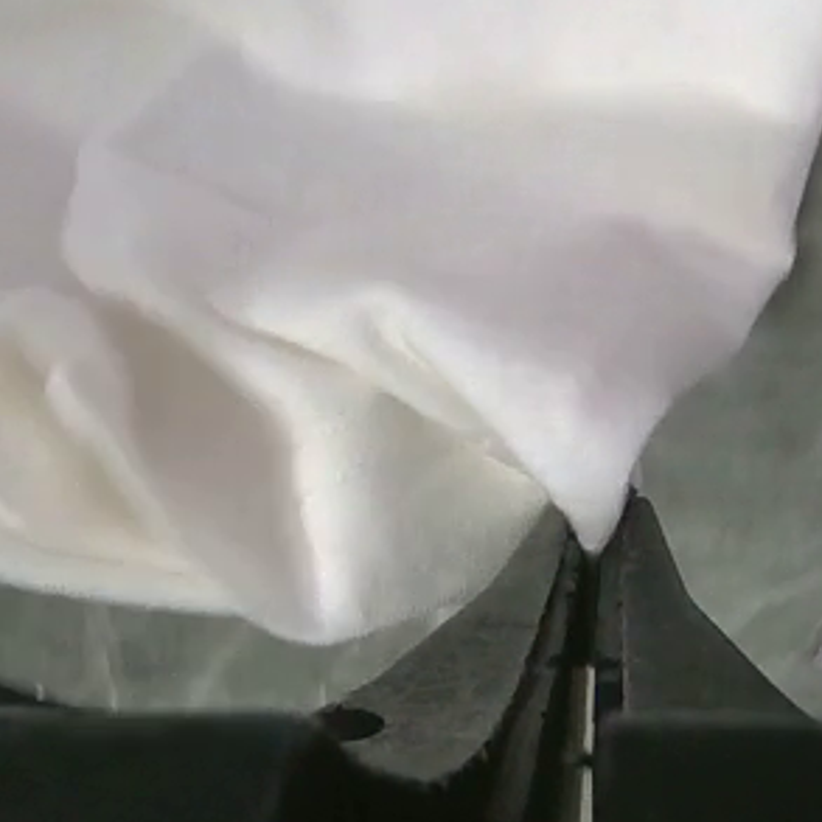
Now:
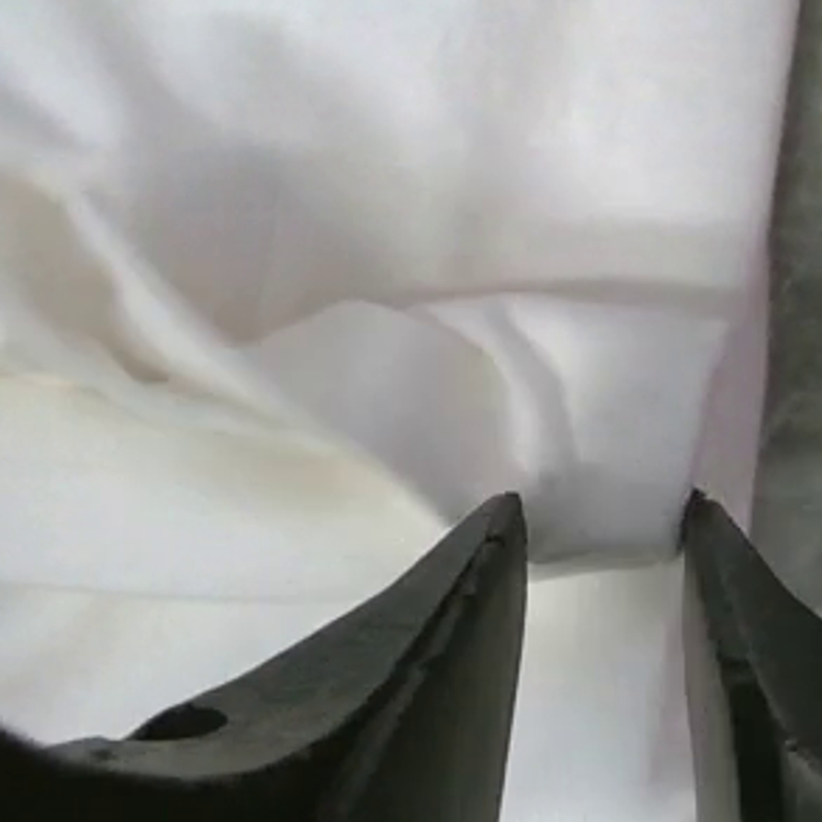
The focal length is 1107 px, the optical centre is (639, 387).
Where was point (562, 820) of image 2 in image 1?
out of view
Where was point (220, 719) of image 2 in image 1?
on the gripper
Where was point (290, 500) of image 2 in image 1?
out of view
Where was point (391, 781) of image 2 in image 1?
on the gripper
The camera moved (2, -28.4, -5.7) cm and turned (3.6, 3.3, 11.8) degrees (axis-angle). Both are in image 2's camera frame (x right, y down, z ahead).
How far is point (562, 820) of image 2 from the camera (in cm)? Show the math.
Same point in image 1: out of view, so can't triangulate
Estimated depth ≈ 19.7 cm
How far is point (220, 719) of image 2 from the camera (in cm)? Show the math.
Same point in image 1: it moves with the camera, so can't triangulate
Estimated depth ≈ 7.5 cm
